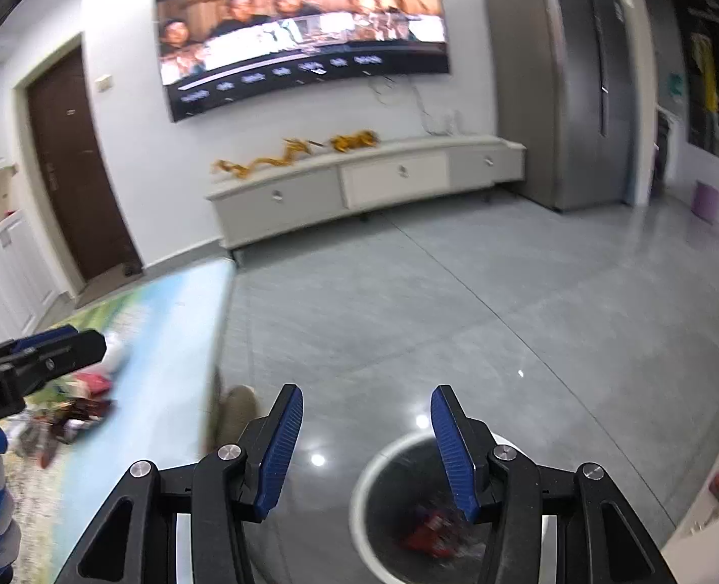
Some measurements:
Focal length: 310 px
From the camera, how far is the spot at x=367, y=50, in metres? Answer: 1.291 m
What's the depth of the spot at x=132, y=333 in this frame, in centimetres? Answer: 35.5 cm
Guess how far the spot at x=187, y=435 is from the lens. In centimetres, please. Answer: 21.6 cm
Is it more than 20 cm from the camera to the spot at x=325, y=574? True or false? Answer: true
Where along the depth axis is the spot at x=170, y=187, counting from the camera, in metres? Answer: 1.422 m
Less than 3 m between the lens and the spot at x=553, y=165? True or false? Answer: true
